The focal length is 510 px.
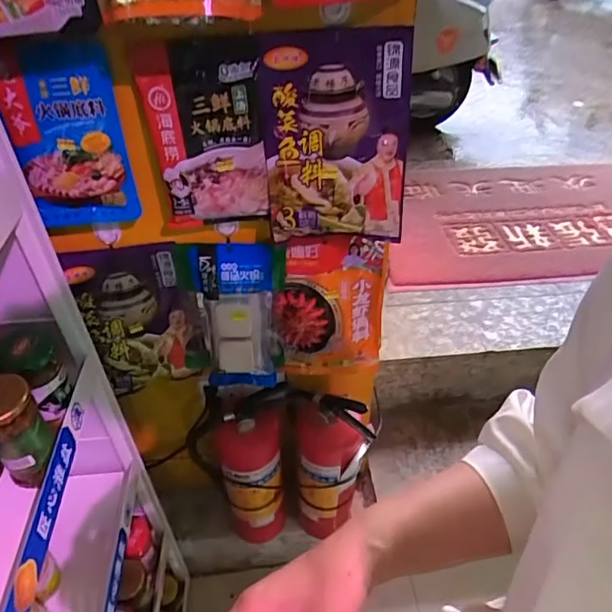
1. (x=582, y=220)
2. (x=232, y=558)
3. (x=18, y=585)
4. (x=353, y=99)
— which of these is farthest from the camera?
(x=582, y=220)

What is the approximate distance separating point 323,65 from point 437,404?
95.6cm

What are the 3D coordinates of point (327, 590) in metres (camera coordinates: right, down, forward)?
(0.013, 0.170, 0.303)

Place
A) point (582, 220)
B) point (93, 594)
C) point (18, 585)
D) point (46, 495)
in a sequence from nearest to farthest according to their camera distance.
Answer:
1. point (18, 585)
2. point (46, 495)
3. point (93, 594)
4. point (582, 220)

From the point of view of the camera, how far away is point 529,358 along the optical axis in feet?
4.115

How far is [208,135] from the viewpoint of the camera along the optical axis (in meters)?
0.641

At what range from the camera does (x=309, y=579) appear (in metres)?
0.309

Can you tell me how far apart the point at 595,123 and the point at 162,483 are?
222.2cm

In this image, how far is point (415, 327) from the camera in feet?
4.208

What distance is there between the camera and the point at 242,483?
0.931 meters

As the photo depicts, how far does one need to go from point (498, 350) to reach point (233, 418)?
69.4 cm

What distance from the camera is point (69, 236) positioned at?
2.414ft

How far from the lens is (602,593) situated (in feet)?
0.707

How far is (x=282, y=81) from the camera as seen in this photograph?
2.024 ft

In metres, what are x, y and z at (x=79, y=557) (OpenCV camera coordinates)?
(-0.348, 0.387, 0.779)

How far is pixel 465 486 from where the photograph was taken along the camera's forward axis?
1.223ft

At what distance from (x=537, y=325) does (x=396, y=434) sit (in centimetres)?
45.9

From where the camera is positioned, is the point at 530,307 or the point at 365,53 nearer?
the point at 365,53

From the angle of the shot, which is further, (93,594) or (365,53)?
(93,594)

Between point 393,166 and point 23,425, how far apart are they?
0.531m

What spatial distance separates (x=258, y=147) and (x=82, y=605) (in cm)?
69.7

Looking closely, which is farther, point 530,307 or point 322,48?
point 530,307

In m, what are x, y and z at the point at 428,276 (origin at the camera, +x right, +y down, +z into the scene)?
(0.338, -0.081, 1.405)
